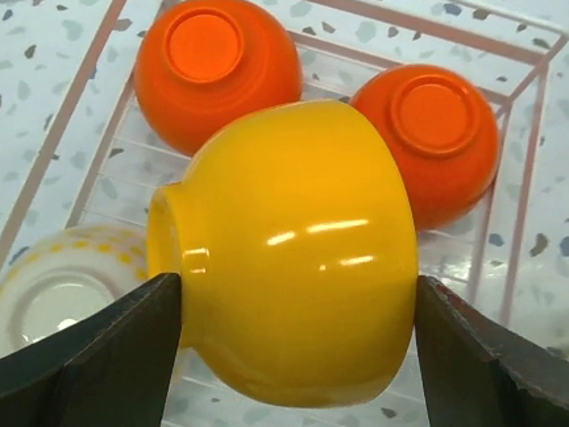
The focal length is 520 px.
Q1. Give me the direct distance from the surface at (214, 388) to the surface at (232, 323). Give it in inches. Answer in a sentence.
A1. The actual distance between the surface at (214, 388) and the surface at (232, 323) is close to 9.2 inches.

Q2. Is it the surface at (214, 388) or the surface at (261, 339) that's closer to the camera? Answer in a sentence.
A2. Comparing the surface at (214, 388) and the surface at (261, 339), the smaller distance from the camera belongs to the surface at (261, 339).

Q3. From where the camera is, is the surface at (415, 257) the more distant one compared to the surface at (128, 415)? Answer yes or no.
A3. Yes.

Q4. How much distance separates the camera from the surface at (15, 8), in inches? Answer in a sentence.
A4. The estimated depth of the surface at (15, 8) from the camera is 17.0 inches.

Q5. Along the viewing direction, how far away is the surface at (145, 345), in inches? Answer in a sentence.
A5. From the look of it, the surface at (145, 345) is 4.6 inches from the camera.

